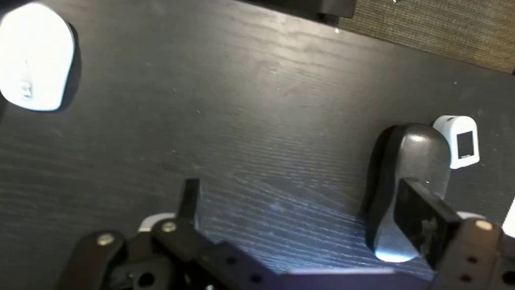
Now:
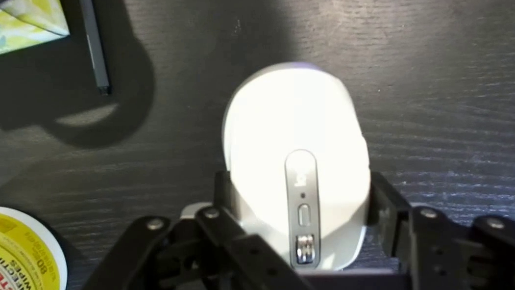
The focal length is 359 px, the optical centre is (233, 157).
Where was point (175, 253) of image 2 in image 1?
on the gripper
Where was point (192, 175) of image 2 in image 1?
[20, 178]
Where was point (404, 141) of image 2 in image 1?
hidden
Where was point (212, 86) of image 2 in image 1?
[50, 118]
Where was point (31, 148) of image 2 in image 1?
out of view
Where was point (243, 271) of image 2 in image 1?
on the gripper
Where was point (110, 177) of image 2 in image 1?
out of view
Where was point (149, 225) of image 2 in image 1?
on the gripper
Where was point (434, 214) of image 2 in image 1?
on the gripper
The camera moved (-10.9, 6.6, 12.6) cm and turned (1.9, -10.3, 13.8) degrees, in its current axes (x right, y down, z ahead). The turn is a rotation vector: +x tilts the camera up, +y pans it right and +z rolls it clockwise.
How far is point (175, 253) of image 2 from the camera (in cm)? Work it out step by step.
In image 1: it moves with the camera, so can't triangulate
Depth by eye ≈ 11.2 cm
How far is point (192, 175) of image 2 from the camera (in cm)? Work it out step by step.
In image 1: (20, 178)
Lens distortion: small
Corrected for the turn = (20, 178) rotated by (-1.9, 10.3, -13.8) degrees = (110, 227)
Parallax in x = 110 - 192 = -82 px
Pixels from centre = 110 - 233 = -123 px
Depth = (focal length × move right - pixels from centre × move ahead) / parallax = (359 × (-10.9) - (-123) × 12.6) / (-82) = (-3913.1 - (-1549.8)) / (-82) = -2363.3 / (-82) = 28.8 cm
